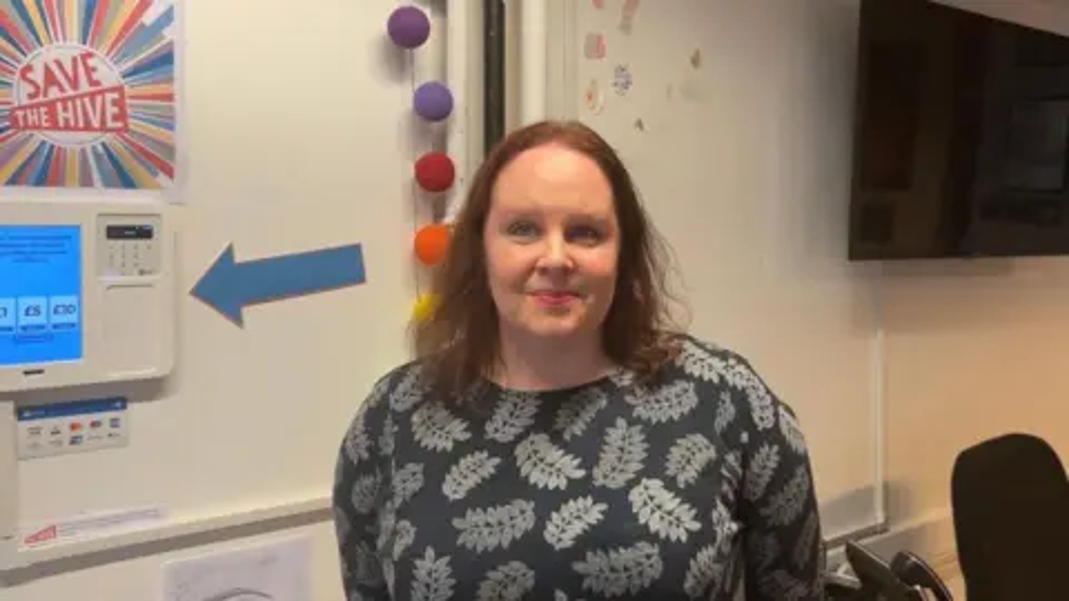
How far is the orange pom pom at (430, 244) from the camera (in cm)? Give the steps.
Edges: (432, 223), (432, 266)
Physical size ≈ 7.4 cm
Size in the image = 266 - 223 = 43 px
Focal length ≈ 1070 px
Depth = focal length · physical size / size in the image = 1070 · 7.4 / 43 = 184.1 cm
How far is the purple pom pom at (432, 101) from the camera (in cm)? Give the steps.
Edges: (412, 101), (453, 101)
Physical size ≈ 7.1 cm
Size in the image = 453 - 412 = 41 px
Depth = focal length · physical size / size in the image = 1070 · 7.1 / 41 = 185.3 cm
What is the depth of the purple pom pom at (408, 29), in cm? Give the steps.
Edges: (386, 27), (430, 27)
Physical size ≈ 7.4 cm
Size in the image = 430 - 386 = 44 px
Depth = focal length · physical size / size in the image = 1070 · 7.4 / 44 = 180.0 cm
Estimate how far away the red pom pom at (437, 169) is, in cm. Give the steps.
Edges: (434, 151), (434, 193)
Physical size ≈ 7.3 cm
Size in the image = 193 - 151 = 42 px
Depth = focal length · physical size / size in the image = 1070 · 7.3 / 42 = 186.0 cm
